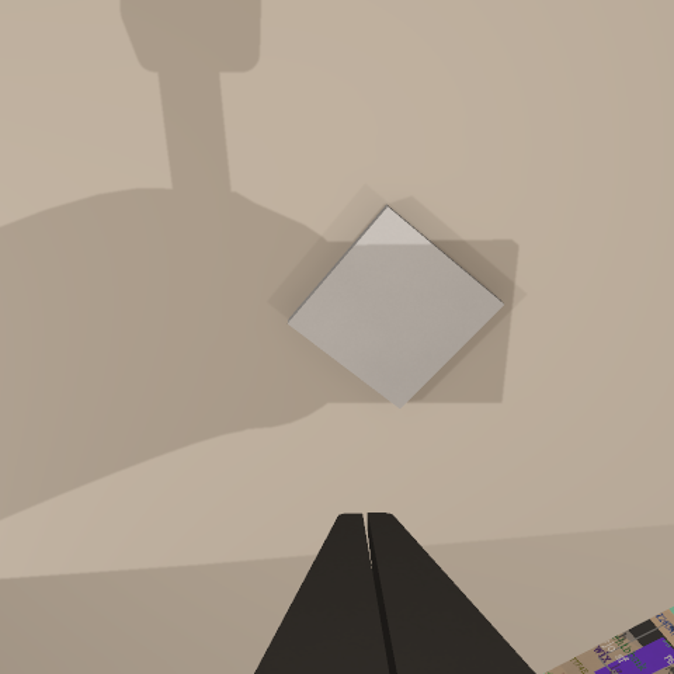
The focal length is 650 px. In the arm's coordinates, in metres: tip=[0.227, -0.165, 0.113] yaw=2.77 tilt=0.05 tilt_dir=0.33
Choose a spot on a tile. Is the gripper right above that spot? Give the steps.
Tile: at (395, 308)
Where the gripper would land: (351, 336)
Gap right in the picture ≈ 0.014 m
Gap up in the picture ≈ 0.011 m
Picture right, in the arm's axes = (cos(yaw), sin(yaw)) = (cos(2.77), sin(2.77)) = (-0.932, 0.363)
Picture up, in the arm's axes = (-sin(yaw), cos(yaw)) = (-0.363, -0.932)
Move = gap right × picture right + gap up × picture up = 0.014 × (-0.932, 0.363) + 0.011 × (-0.363, -0.932) = (-0.017, -0.005) m
Goal = tip + move = (0.227, -0.165) + (-0.017, -0.005) = (0.210, -0.170) m
Length of the move = √((-0.017)² + (-0.005)²) = 0.018 m
Lined up (within 0.02 m)? 0.018 < 0.02, so yes
